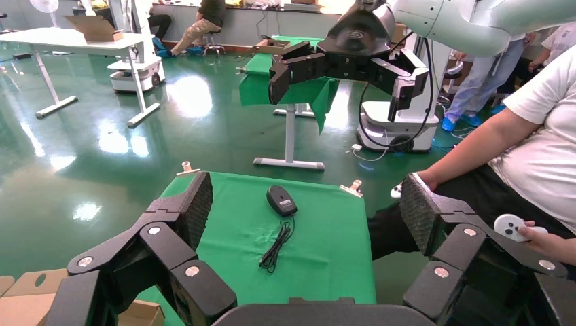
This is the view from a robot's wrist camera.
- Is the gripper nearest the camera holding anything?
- No, its jaws are open and there is nothing between them.
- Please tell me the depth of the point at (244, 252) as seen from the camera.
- 70.4 cm from the camera.
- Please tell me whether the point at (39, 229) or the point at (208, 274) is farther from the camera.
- That would be the point at (39, 229).
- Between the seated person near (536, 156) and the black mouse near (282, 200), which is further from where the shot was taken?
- That's the black mouse.
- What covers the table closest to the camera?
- A green cloth covers it.
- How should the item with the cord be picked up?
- Grip it gently by the sides of its body and lift it without pulling on the cord.
